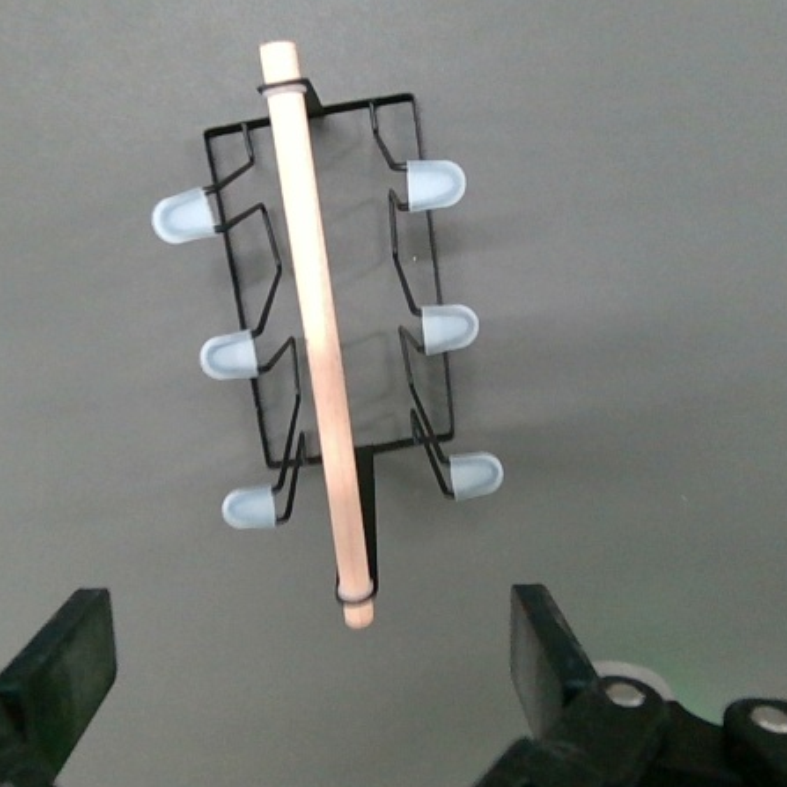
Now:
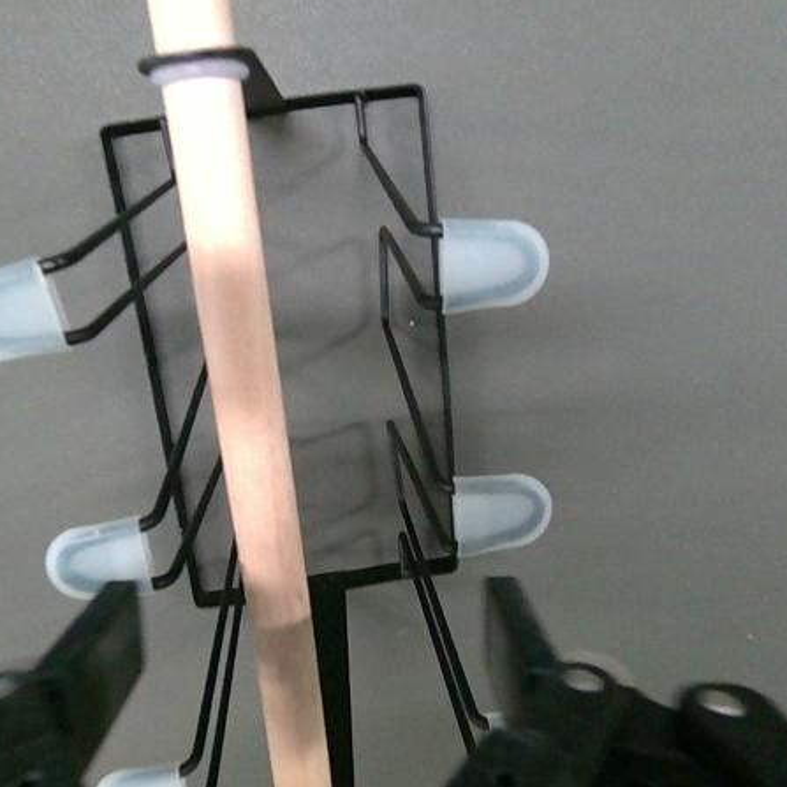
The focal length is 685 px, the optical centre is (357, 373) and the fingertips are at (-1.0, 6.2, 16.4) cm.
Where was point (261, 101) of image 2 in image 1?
[307, 108]
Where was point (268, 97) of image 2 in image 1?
[314, 106]
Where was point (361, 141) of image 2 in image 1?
[374, 133]
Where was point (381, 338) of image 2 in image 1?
[393, 271]
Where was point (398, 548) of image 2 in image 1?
[411, 424]
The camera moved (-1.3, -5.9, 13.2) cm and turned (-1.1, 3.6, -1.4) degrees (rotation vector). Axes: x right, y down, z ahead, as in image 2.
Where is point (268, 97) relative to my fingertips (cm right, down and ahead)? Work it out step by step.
Same point in image 1: (314, 106)
Lens distortion: small
With the camera's turn undone = (314, 106) rotated by (1.1, -3.6, 1.4) degrees = (277, 88)
Disparity in x = 277 - 268 = 9 px, too small to triangulate
Depth by eye: about 26.4 cm
Right of the camera = (x - centre x) * depth / focal length = (268 - 357) * 26.4 / 685 = -3.4 cm
Down from the camera = (y - centre y) * depth / focal length = (97 - 373) * 26.4 / 685 = -10.6 cm
From the fingertips = (right, down, depth) - fingertips = (-3.4, -10.6, 26.4) - (-1.0, 6.2, 16.4) = (-2.4, -16.8, 10.0) cm
Would the fingertips close on that exact spot? no
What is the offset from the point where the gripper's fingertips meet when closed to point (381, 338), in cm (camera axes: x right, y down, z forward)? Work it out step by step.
Same point in image 1: (393, 271)
Lens distortion: small
With the camera's turn undone = (393, 271) rotated by (1.1, -3.6, 1.4) degrees = (353, 258)
Disparity in y = 258 - 338 = -80 px
Pixels from centre = 258 - 373 = -115 px
Depth = (focal length * move down - pixels from centre * move ahead) / disparity = (685 * (-5.9) - (-115) * 13.2) / (-80) = (-4041.5 - (-1518)) / (-80) = -2523.5 / (-80) = 31.5 cm
Right of the camera = (x - centre x) * depth / focal length = (381 - 357) * 31.5 / 685 = 1.1 cm
Down from the camera = (y - centre y) * depth / focal length = (338 - 373) * 31.5 / 685 = -1.6 cm
From the fingertips = (right, down, depth) - fingertips = (1.1, -1.6, 31.5) - (-1.0, 6.2, 16.4) = (2.1, -7.8, 15.1) cm
Would the fingertips close on that exact spot? no
